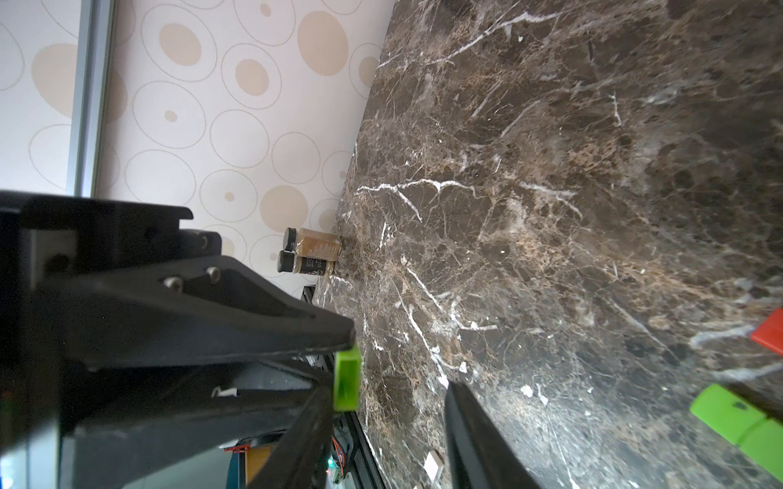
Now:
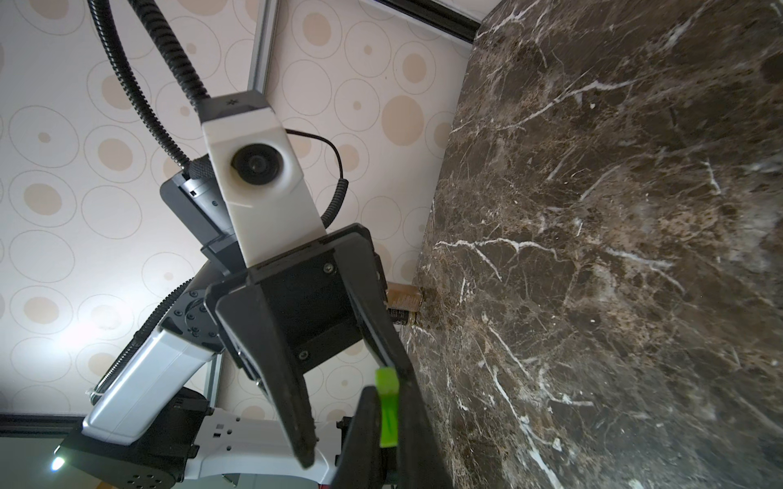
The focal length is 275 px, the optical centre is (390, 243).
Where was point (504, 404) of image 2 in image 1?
[417, 339]
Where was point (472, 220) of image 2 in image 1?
[396, 162]
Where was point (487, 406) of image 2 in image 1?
[402, 343]
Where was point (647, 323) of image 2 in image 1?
[549, 249]
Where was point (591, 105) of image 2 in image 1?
[519, 38]
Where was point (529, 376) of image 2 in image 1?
[442, 310]
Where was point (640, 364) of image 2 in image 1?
[539, 286]
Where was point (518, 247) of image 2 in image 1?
[439, 187]
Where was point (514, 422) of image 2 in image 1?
[425, 354]
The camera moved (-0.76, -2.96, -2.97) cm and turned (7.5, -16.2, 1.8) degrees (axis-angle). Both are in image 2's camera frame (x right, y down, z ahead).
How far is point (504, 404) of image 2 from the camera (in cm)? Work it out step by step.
Same point in image 1: (417, 339)
Lens distortion: small, but non-square pixels can throw off triangulation
Depth: about 31.4 cm
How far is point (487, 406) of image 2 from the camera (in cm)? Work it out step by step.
Same point in image 1: (402, 343)
Lens distortion: small, but non-square pixels can throw off triangulation
Depth: about 34.0 cm
